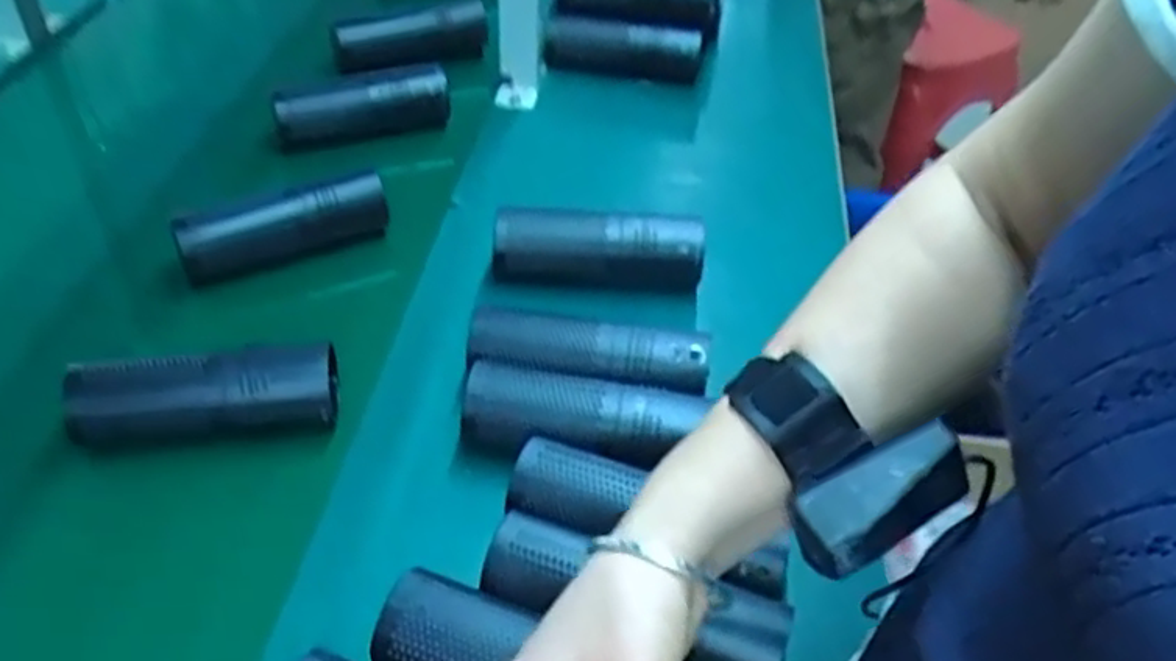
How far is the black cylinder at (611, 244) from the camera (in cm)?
72.8
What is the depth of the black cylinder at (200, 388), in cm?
60.8
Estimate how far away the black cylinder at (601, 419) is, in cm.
60.4
